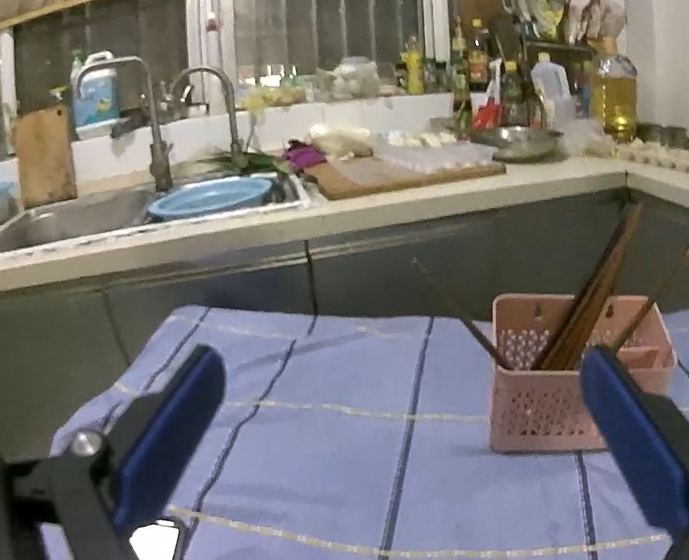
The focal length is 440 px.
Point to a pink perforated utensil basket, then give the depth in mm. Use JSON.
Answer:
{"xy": [543, 411], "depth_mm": 330}

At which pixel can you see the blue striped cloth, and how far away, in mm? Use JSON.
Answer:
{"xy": [395, 496], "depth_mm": 341}

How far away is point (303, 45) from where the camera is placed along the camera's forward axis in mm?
1286

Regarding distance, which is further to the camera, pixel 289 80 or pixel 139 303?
pixel 289 80

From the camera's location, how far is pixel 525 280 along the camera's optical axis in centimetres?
88.0

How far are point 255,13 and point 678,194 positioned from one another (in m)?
1.311

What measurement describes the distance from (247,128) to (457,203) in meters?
0.649

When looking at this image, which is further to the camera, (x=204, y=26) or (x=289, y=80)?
(x=289, y=80)

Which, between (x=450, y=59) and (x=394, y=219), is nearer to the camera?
(x=394, y=219)

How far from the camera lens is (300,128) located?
45.49 inches

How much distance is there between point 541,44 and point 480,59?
0.724ft

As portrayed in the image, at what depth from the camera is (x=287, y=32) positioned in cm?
125.7

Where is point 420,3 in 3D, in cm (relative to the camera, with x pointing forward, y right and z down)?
(120.9, 22.7, -90.2)

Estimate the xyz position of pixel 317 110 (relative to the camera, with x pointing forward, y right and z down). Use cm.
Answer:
(115.0, -8.4, -46.7)

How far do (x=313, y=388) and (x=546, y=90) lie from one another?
3.475ft

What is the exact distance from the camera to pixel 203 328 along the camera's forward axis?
0.597 m

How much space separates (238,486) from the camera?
1.170 ft

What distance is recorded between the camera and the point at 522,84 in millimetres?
1080

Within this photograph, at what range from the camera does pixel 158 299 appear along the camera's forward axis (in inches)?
28.22

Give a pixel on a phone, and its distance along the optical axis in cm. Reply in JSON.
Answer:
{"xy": [155, 552], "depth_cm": 28.7}
